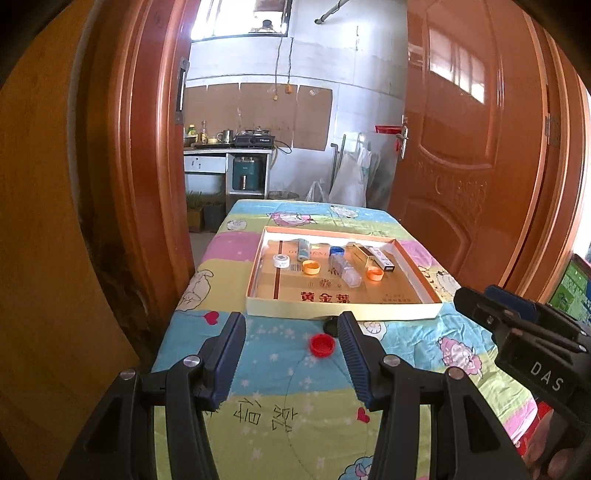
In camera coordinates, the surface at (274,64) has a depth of 1.6 m.
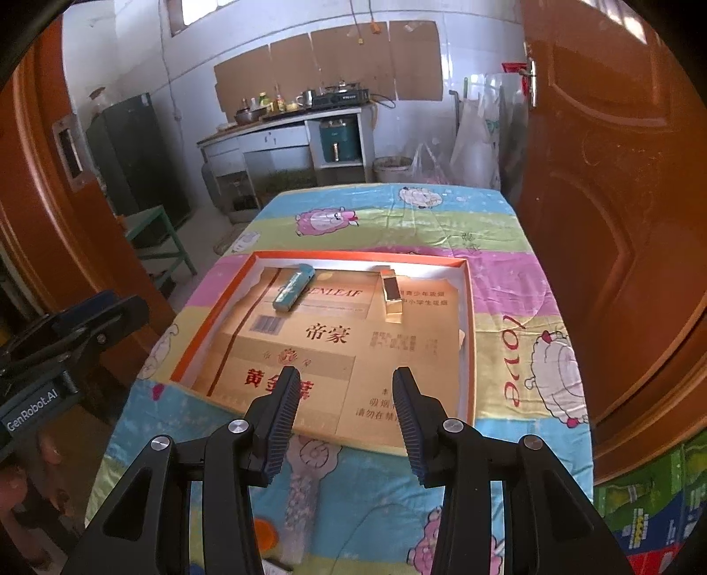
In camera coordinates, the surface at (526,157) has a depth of 0.7 m.
